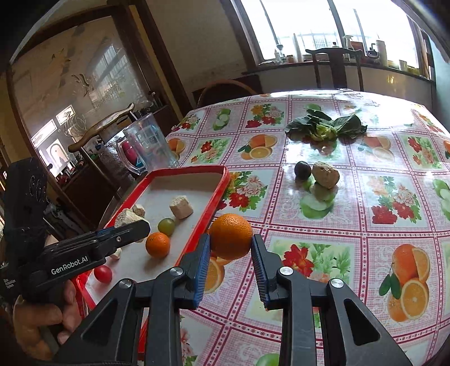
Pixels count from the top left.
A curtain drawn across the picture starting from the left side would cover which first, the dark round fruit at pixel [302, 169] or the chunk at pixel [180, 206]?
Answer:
the chunk
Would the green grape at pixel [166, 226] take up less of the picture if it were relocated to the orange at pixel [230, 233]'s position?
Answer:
no
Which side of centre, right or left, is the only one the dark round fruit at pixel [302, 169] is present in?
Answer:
right
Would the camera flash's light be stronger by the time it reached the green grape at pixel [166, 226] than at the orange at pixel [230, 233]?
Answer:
no
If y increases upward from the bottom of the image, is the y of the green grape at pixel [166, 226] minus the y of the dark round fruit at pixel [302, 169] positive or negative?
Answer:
negative
